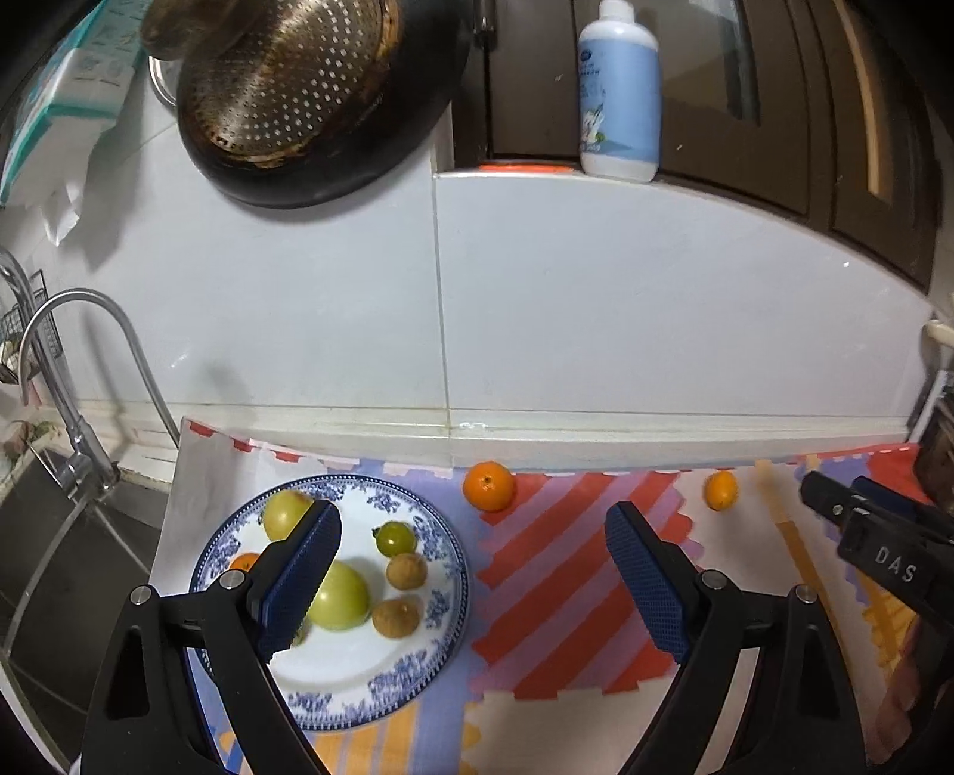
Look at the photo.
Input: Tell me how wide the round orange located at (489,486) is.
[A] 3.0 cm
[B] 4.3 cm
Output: [B] 4.3 cm
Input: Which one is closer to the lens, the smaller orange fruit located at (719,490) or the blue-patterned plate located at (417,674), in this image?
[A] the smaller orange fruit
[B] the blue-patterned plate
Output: [B] the blue-patterned plate
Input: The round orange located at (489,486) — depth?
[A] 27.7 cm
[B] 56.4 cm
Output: [A] 27.7 cm
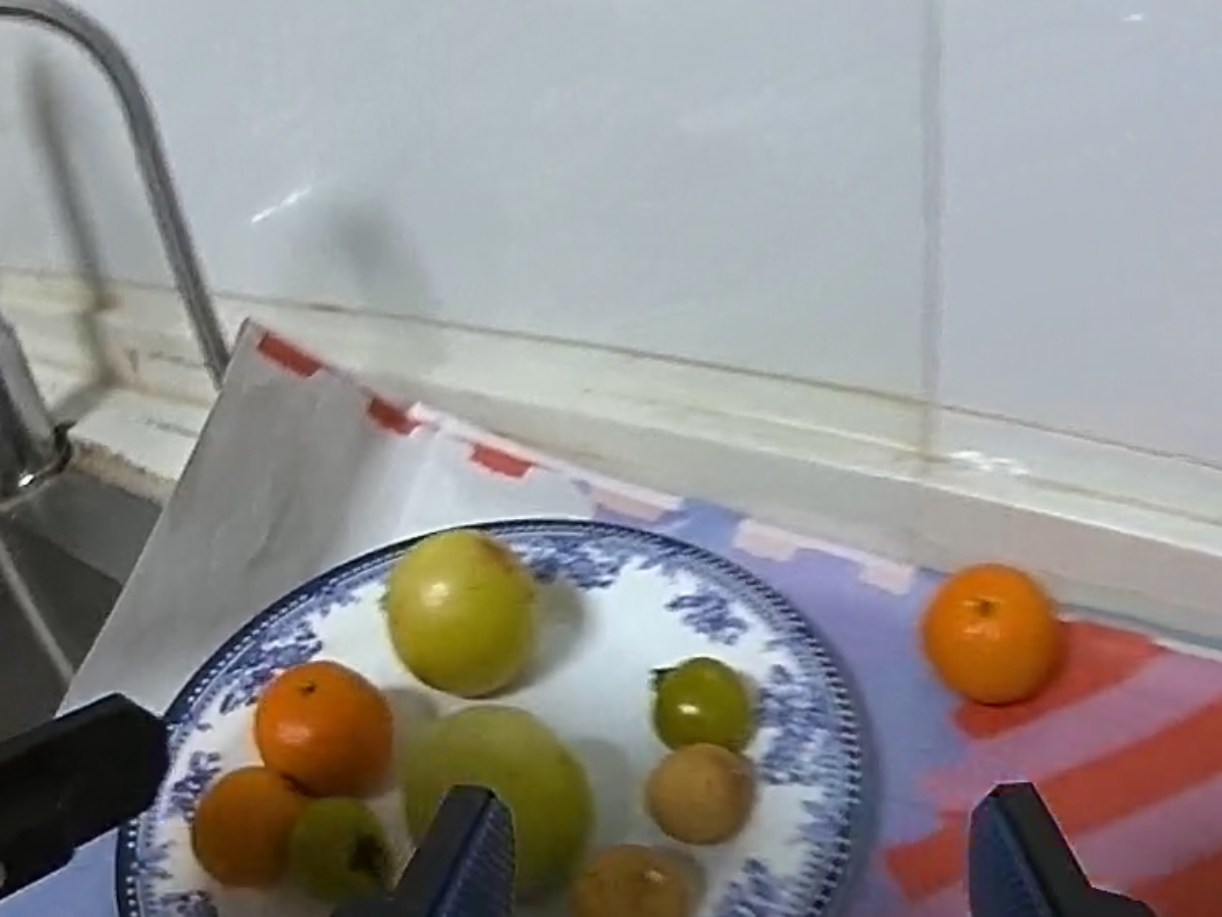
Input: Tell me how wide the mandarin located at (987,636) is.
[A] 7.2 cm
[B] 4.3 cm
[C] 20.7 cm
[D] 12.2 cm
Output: [B] 4.3 cm
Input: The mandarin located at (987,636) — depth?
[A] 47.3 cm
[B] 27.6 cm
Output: [B] 27.6 cm
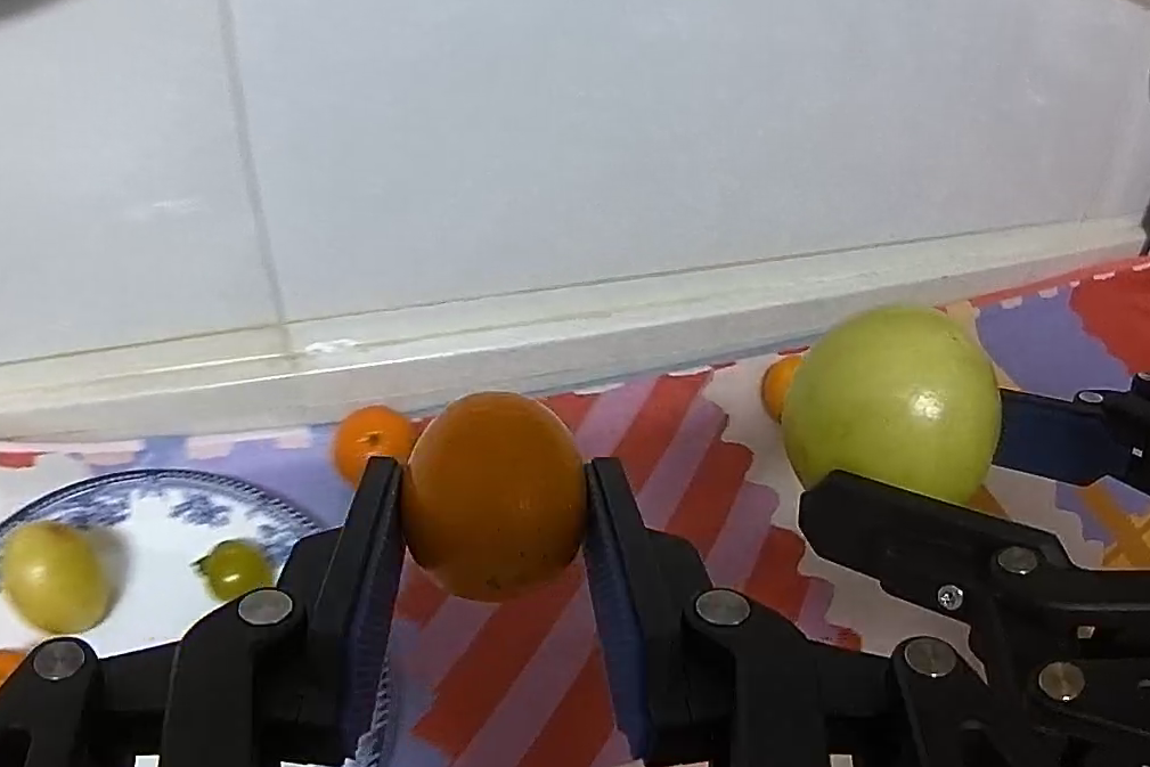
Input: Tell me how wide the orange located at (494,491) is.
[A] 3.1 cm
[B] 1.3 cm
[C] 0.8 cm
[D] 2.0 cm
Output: [A] 3.1 cm
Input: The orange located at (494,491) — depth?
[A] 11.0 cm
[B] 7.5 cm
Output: [A] 11.0 cm
